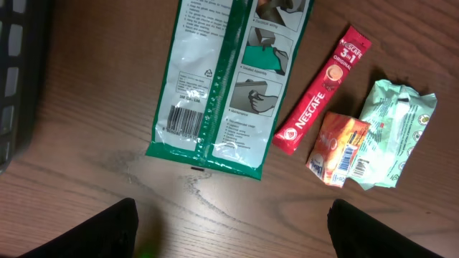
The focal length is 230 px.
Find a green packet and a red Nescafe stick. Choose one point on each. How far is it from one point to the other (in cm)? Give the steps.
Green packet: at (397, 111), depth: about 26.2 cm
Red Nescafe stick: at (354, 45), depth: about 25.5 cm
Difference across the image: about 8.9 cm
Depth difference = 26.2 - 25.5 = 0.7 cm
Straight-line distance = sqrt(difference across the image^2 + depth difference^2) = sqrt(8.9^2 + 0.7^2) = 8.9 cm
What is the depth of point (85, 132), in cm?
26.9
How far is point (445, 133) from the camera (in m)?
0.296
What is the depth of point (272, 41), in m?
0.240
